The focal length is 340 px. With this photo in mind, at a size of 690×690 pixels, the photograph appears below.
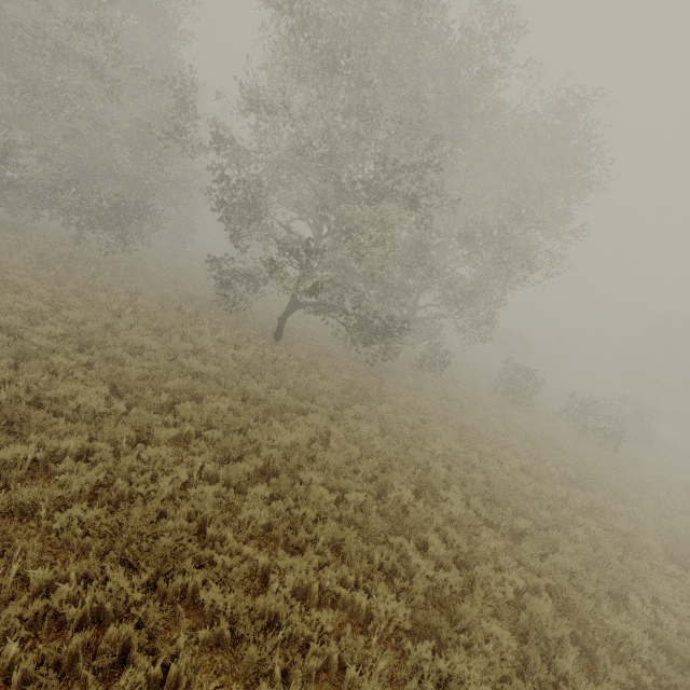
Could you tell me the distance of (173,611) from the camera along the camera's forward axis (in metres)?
4.40

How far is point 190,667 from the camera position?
12.3 feet

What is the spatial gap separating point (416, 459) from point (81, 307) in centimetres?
1287

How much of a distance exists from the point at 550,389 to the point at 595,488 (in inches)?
1146

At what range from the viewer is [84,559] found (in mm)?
4633

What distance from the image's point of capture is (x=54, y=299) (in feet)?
41.2

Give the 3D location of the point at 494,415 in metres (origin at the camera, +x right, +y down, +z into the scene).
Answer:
(8.41, 3.98, 19.44)

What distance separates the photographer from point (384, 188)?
1177cm

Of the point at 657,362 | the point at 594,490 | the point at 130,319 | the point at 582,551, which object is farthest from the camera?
the point at 657,362

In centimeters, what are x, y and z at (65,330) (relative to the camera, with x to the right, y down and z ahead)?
(-810, -42, 998)

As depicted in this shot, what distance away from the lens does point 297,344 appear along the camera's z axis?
18500 mm

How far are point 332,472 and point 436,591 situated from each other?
2.99 metres

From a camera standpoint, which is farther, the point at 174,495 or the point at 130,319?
the point at 130,319

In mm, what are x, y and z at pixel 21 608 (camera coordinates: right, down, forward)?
(-3334, 2713, 3551)

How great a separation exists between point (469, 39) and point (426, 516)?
16382mm

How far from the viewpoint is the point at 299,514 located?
627 cm

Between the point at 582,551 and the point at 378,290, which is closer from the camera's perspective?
the point at 582,551

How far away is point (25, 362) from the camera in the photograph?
771 centimetres

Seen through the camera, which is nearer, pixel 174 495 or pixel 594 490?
pixel 174 495

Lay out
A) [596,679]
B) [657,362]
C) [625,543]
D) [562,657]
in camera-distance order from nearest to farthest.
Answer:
[596,679] → [562,657] → [625,543] → [657,362]

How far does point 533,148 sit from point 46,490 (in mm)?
22889

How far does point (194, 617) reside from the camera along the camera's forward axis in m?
4.32
